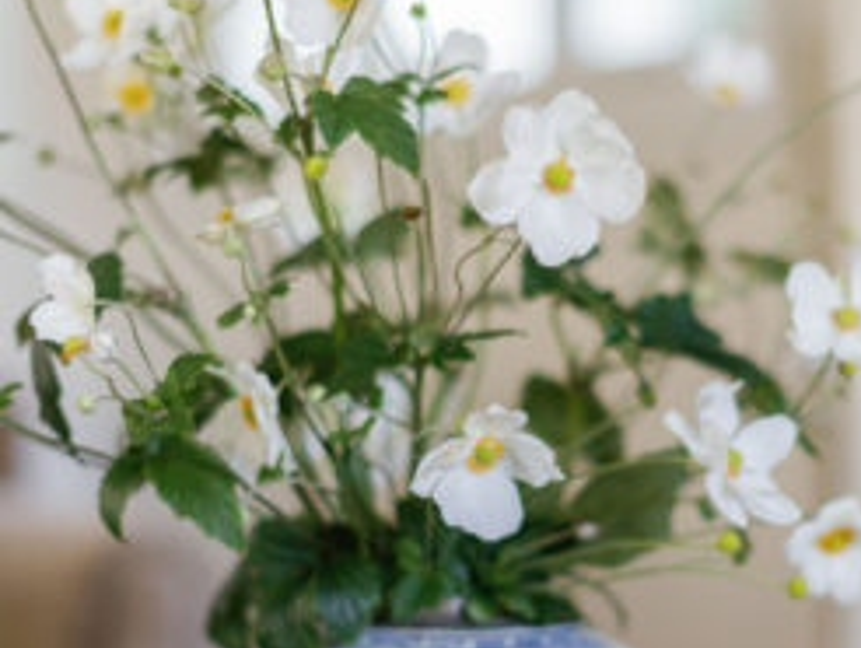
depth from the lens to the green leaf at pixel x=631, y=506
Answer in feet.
4.4 ft
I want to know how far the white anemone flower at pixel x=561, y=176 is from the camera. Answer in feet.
3.8 ft
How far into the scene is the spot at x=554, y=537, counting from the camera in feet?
4.2 ft
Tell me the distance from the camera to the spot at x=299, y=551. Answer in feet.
4.2 ft
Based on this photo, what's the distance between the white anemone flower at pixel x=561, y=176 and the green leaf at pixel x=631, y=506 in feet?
0.7 ft
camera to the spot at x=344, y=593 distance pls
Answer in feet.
4.1 ft
